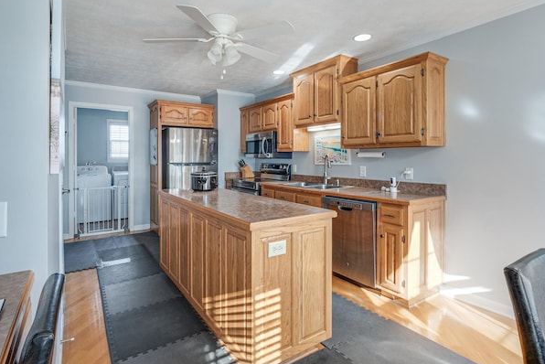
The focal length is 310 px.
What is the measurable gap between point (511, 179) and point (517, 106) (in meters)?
0.59

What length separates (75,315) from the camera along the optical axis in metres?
2.54

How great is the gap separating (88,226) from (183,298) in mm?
3814

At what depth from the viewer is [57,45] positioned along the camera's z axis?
56.1 inches

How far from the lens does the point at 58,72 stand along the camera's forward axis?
56.4 inches

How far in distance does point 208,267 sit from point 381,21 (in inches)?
99.0

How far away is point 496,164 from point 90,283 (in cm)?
402

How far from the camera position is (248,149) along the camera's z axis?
5.45 metres

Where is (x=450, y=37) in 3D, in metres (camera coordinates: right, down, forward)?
(1.66, -1.34, 2.89)

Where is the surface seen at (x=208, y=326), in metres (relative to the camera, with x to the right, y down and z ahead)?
(-0.48, 1.09, 2.32)

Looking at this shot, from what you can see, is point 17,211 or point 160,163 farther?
point 160,163

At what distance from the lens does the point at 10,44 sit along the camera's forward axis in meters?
1.00

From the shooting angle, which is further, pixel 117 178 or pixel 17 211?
pixel 117 178

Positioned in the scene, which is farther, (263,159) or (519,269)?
(263,159)

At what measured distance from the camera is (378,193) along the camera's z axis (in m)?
3.16

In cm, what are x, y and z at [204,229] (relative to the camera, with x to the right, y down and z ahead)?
(-51, 35, 231)

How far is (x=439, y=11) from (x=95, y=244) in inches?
200

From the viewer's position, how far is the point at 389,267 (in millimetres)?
2807

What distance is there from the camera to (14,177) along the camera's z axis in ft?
3.31

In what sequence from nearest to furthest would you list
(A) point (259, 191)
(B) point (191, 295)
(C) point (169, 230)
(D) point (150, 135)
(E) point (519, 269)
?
1. (E) point (519, 269)
2. (B) point (191, 295)
3. (C) point (169, 230)
4. (A) point (259, 191)
5. (D) point (150, 135)

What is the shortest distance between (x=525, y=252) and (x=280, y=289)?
2047mm

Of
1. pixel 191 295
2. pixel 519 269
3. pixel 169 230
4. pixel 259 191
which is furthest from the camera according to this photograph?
pixel 259 191

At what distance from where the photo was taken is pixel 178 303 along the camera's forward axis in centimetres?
272
